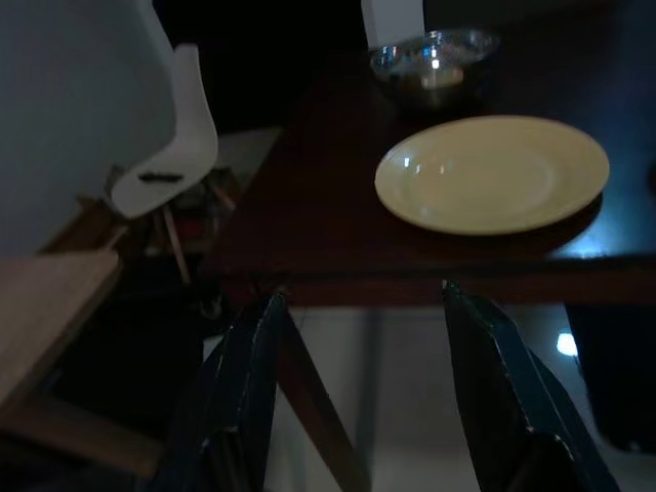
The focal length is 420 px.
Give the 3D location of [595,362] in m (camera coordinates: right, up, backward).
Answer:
(0.562, -0.252, -0.896)

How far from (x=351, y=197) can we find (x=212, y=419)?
376 mm

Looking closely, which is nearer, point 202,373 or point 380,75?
point 202,373

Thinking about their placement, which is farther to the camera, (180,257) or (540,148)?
(180,257)

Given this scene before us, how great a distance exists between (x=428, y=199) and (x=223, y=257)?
204mm

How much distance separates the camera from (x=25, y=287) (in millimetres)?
457

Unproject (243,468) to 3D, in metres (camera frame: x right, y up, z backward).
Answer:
(-0.015, -0.036, -0.068)

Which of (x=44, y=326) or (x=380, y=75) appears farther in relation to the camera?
(x=380, y=75)

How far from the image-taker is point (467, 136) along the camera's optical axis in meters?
0.458

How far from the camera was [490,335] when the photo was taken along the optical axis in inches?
3.20

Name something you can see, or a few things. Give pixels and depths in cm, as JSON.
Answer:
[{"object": "yellow plate", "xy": [491, 174], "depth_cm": 40.1}]

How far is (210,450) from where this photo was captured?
0.064 metres

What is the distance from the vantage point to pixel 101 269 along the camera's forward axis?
444 millimetres

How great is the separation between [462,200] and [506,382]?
32.5 cm

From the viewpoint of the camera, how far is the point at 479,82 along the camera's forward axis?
511mm

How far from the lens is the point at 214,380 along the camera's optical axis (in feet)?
0.243

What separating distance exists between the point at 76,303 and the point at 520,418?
0.443 metres

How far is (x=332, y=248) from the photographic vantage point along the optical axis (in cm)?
37.6
